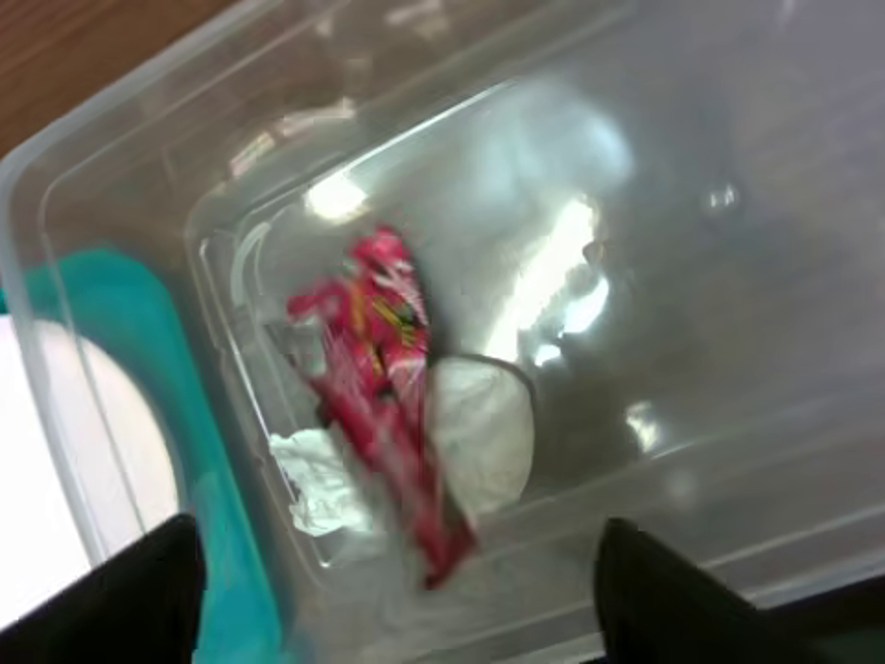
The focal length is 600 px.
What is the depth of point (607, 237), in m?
0.235
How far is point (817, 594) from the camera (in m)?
0.213
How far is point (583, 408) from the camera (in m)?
0.236
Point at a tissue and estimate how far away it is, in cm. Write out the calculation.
Pixel: (312, 487)
Endpoints: (303, 431), (336, 530)
Span in the image = √((336 - 303)² + (530 - 431)²) = 104 px
True span ≈ 4.1 cm
Distance = focal length × true span / span in the image = 600 × 4.1 / 104 = 23.7 cm
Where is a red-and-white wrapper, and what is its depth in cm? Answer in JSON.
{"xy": [375, 395], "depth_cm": 23.3}
